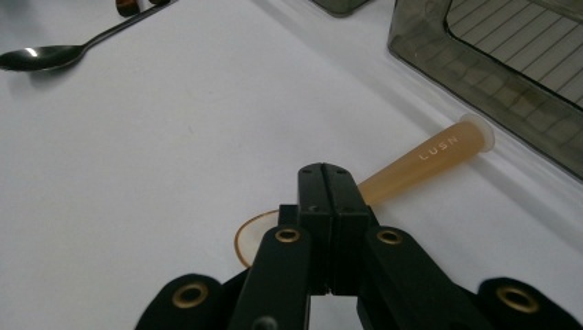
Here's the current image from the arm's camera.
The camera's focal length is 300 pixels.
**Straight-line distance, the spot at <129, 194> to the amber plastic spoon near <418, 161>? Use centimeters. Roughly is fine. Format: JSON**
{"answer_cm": 15}

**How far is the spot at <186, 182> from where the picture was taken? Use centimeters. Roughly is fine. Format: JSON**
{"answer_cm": 16}

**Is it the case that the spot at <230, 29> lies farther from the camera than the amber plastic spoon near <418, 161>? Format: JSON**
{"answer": true}

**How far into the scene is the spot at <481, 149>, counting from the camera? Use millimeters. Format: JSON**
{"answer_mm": 140}

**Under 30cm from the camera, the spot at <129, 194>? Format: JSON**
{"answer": true}

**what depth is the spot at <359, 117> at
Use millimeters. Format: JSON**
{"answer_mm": 169}

